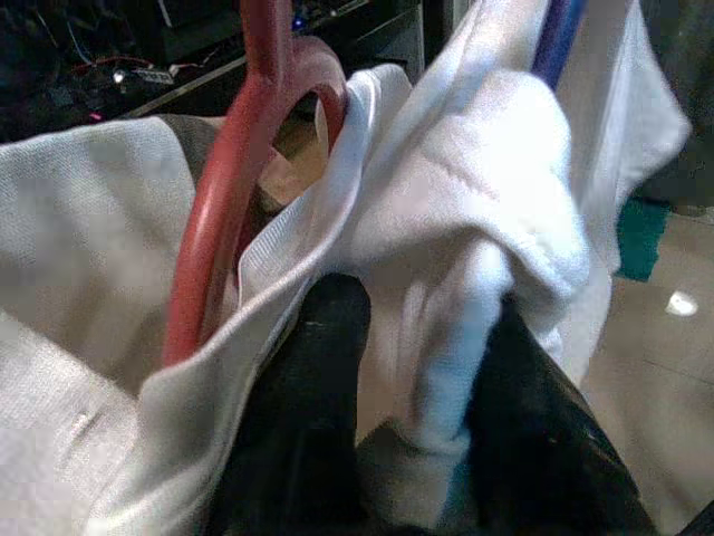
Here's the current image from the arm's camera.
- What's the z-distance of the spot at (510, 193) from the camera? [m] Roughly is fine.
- Around 0.06 metres.
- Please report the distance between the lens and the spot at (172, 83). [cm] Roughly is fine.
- Approximately 62 centimetres.
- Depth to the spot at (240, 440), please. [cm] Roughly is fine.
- Estimated at 6 centimetres.
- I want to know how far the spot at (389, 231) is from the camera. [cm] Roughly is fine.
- It's roughly 8 centimetres from the lens.
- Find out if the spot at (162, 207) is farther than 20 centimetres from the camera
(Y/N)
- N
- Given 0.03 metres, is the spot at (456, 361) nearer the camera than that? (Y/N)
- N
